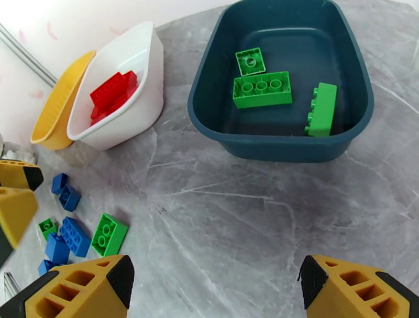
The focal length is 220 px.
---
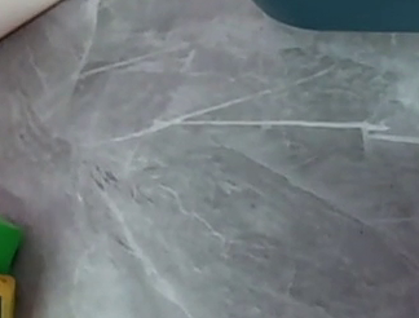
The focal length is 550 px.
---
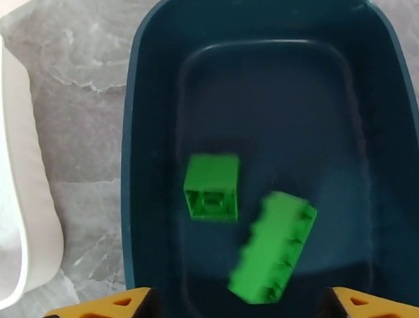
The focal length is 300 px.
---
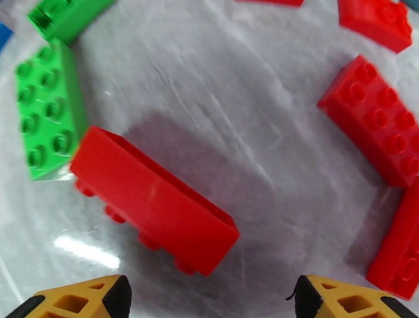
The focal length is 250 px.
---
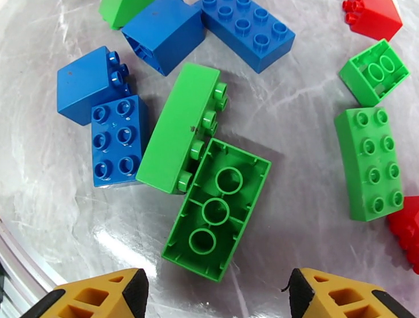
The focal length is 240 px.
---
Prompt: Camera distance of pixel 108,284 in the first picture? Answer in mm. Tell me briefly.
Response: 64 millimetres from the camera.

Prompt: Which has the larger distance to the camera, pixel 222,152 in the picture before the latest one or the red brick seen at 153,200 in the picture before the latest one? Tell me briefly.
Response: Pixel 222,152 in the picture before the latest one.

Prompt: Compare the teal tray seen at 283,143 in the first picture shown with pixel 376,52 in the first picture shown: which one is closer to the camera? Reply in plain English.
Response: Going with the teal tray seen at 283,143 in the first picture shown.

